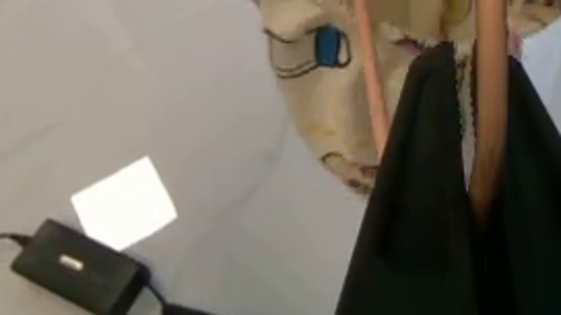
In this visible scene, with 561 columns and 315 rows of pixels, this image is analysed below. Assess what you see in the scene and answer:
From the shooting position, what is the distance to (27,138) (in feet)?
4.535

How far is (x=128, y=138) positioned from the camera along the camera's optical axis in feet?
4.363

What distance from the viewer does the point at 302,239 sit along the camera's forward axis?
116.2cm

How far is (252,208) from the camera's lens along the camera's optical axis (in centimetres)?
120.9

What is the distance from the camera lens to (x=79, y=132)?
1.363 metres

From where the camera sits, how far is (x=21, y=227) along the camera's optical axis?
1302mm

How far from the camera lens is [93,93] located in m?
1.398

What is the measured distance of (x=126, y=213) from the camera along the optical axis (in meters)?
1.259

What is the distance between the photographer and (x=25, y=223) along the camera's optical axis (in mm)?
1302

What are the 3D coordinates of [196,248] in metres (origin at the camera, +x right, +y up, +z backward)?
(-0.133, -0.150, -1.200)
